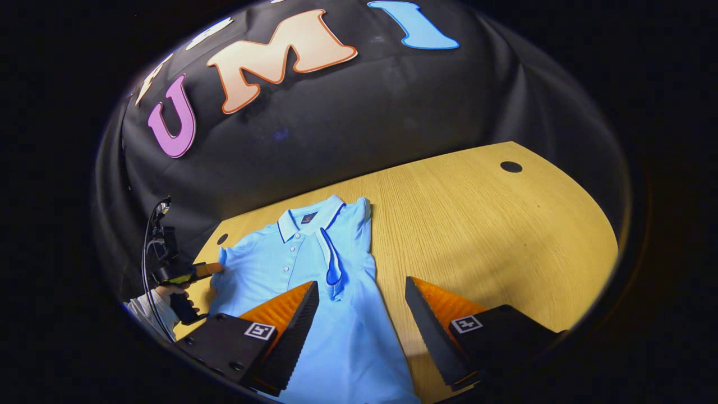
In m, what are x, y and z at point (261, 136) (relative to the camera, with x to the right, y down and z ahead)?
(-0.250, -0.202, 0.372)

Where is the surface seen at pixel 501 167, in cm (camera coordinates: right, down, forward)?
(32.8, -10.2, 30.8)

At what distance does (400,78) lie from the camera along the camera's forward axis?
0.299 meters

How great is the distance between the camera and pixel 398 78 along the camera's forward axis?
29.9 cm

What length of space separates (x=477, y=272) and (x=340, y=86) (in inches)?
18.10

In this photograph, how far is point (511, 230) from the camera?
19.3 cm

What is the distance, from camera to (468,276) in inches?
6.92

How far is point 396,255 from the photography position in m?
0.243

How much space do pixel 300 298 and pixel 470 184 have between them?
352mm

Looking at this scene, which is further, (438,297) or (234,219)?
(234,219)

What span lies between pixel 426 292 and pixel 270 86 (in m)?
0.497

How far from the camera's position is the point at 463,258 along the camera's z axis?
0.653 feet

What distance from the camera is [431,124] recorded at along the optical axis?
37.8 centimetres

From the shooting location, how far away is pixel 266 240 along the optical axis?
1.206 feet

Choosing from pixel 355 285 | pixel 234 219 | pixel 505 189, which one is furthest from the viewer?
pixel 234 219

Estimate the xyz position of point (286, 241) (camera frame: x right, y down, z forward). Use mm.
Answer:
(-153, 83, 345)

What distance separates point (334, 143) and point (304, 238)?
25.9 centimetres

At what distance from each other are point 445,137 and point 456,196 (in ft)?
0.726

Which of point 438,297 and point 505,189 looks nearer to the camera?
point 438,297

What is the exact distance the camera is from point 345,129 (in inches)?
15.13

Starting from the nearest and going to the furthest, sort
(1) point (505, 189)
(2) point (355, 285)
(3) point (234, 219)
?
(2) point (355, 285), (1) point (505, 189), (3) point (234, 219)

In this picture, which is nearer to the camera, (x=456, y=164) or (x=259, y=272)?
(x=259, y=272)

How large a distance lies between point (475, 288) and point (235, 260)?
1.574 ft
